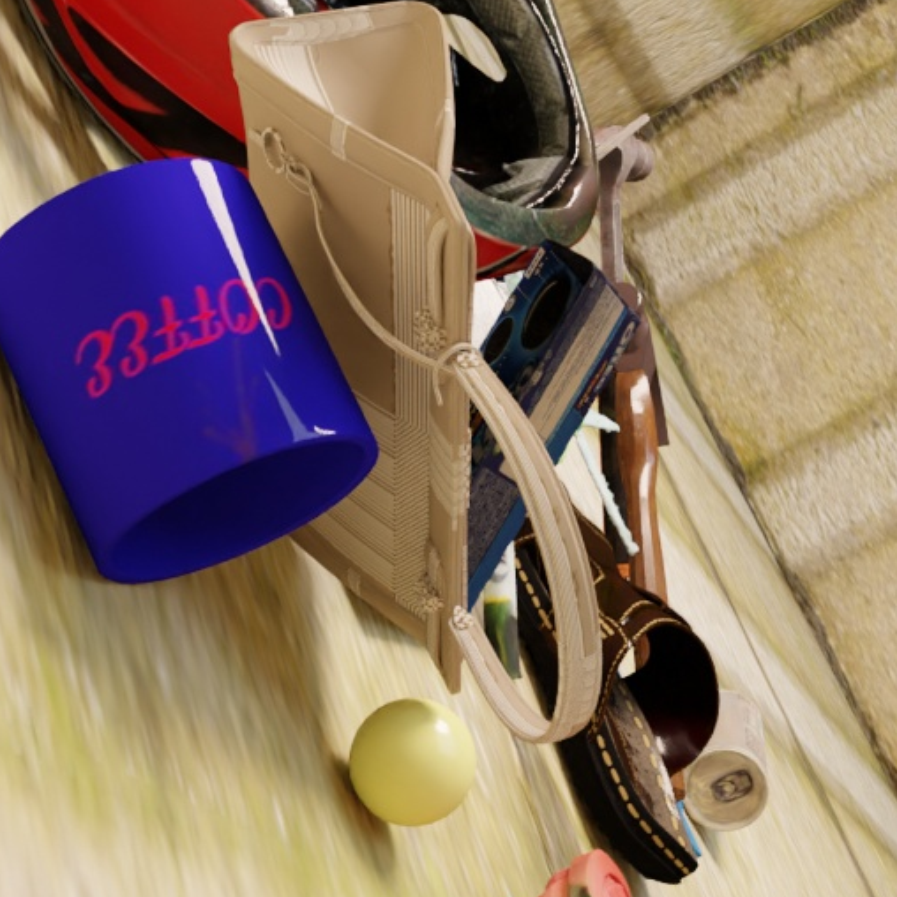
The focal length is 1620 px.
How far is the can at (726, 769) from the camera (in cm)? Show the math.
Edge pixels: (722, 690), (728, 831)
Actual size across the line of sight ≈ 9.0 cm
Size in pixels = √((728 - 722)² + (831 - 690)²) = 141 px
Depth = focal length · actual size / size in pixels = 1620 · 9.0 / 141 = 103.4 cm
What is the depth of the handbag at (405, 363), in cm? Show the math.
Edge pixels: (326, 13), (517, 737)
Actual size across the line of sight ≈ 21.1 cm
Size in pixels = √((517 - 326)² + (737 - 13)²) = 749 px
Depth = focal length · actual size / size in pixels = 1620 · 21.1 / 749 = 45.6 cm
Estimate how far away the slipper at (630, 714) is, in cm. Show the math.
Edge pixels: (578, 519), (699, 856)
Actual size across the line of sight ≈ 18.3 cm
Size in pixels = √((699 - 578)² + (856 - 519)²) = 358 px
Depth = focal length · actual size / size in pixels = 1620 · 18.3 / 358 = 82.8 cm
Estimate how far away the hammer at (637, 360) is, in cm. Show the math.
Edge pixels: (629, 124), (640, 585)
Actual size across the line of sight ≈ 31.9 cm
Size in pixels = √((640 - 629)² + (585 - 124)²) = 461 px
Depth = focal length · actual size / size in pixels = 1620 · 31.9 / 461 = 112.1 cm
